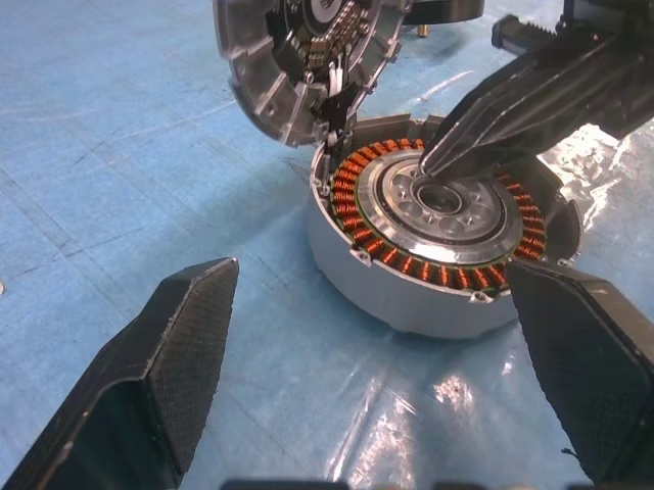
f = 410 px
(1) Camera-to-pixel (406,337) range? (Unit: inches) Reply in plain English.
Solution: The depth is 5.4 inches.
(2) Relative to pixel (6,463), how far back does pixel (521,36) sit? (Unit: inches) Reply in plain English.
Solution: It's 2.5 inches farther away.
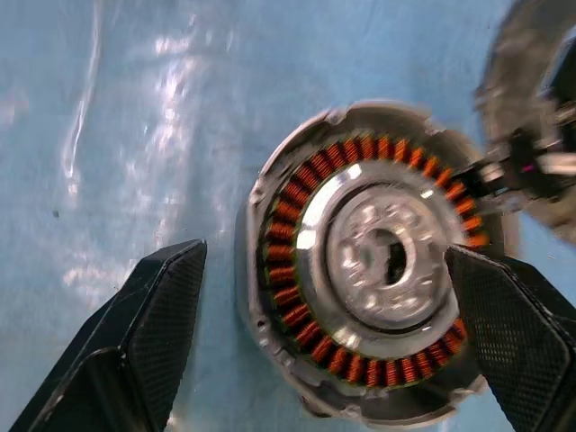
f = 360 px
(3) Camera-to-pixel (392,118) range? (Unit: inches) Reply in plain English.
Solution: The depth is 4.7 inches.
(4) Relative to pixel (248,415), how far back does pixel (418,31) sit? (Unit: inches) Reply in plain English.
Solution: It's 2.6 inches farther away.
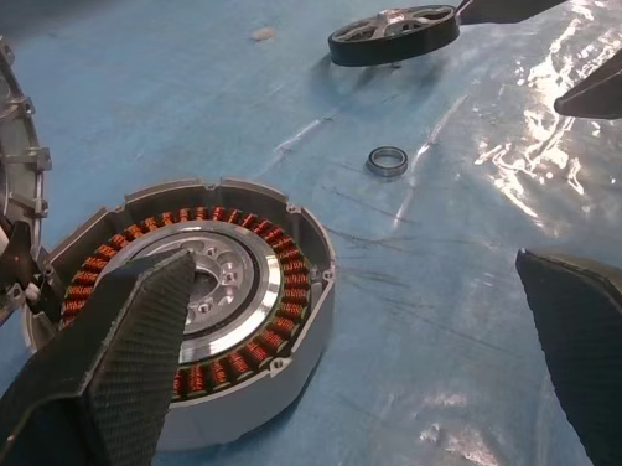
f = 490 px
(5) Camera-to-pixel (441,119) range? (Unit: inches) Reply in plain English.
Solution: The depth is 11.0 inches.
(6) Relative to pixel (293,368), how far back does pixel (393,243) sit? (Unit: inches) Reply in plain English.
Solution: It's 2.8 inches farther away.
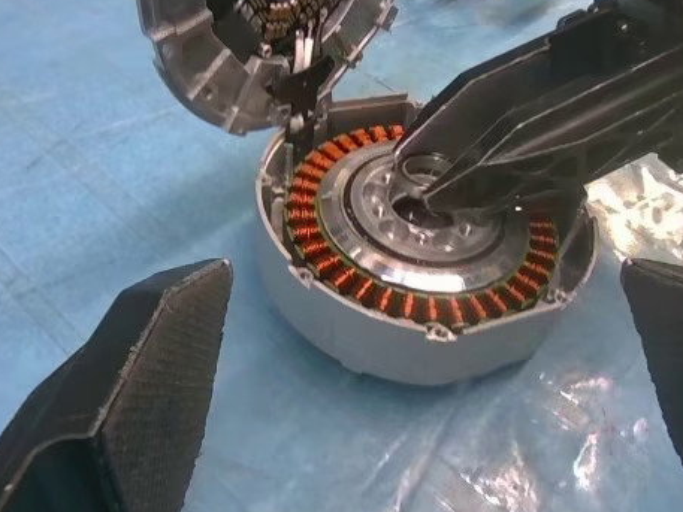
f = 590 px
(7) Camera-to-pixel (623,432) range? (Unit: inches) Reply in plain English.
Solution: The depth is 6.1 inches.
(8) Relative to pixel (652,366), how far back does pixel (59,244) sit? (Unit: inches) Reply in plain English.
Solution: It's 3.0 inches farther away.
